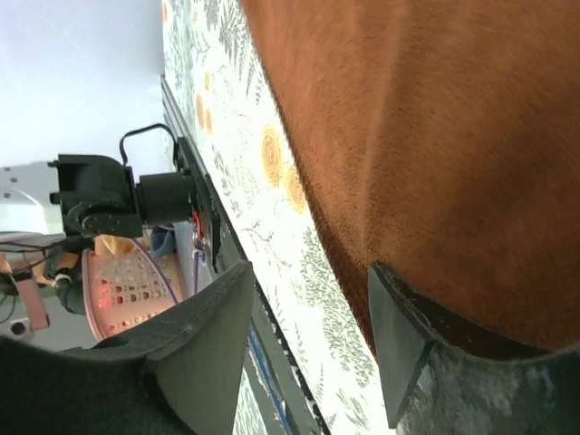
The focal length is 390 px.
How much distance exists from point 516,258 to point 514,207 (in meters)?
0.013

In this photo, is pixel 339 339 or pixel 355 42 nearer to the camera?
pixel 355 42

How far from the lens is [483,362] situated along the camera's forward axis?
1.84 inches

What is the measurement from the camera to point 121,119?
70.6cm

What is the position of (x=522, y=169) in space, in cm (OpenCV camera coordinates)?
(5.5, -1.2, 9.0)

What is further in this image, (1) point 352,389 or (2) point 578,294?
(1) point 352,389

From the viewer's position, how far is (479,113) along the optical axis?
0.323ft

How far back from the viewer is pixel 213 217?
0.421 m

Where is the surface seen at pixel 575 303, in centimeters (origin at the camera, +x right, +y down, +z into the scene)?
(6.3, 1.9, 8.3)

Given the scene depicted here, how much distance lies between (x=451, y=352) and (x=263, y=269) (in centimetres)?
24.8

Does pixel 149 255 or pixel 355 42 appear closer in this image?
pixel 355 42

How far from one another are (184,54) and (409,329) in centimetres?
47.2

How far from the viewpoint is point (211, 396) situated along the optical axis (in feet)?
0.290

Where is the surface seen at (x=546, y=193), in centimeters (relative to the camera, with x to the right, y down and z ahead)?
(5.8, -0.6, 8.6)

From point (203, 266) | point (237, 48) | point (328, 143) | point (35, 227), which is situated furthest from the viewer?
point (203, 266)

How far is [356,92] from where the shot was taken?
15.1 centimetres

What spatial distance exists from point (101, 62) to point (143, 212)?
328 millimetres

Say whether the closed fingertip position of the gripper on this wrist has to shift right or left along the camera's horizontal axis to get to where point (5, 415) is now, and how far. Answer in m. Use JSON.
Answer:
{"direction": "left", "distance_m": 0.033}

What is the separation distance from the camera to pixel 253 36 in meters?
0.246

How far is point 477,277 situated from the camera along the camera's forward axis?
0.354ft

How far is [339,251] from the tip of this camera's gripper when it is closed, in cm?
3.5

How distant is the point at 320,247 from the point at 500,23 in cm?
13.7

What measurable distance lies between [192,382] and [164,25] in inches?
24.24

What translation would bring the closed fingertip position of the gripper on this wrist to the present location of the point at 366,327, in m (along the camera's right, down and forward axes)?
(0.026, 0.029, 0.022)

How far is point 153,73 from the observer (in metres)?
0.680

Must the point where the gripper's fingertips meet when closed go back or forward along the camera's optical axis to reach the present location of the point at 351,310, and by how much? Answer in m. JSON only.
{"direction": "forward", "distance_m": 0.033}

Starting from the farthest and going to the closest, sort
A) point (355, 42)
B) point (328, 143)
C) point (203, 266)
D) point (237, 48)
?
point (203, 266), point (237, 48), point (328, 143), point (355, 42)
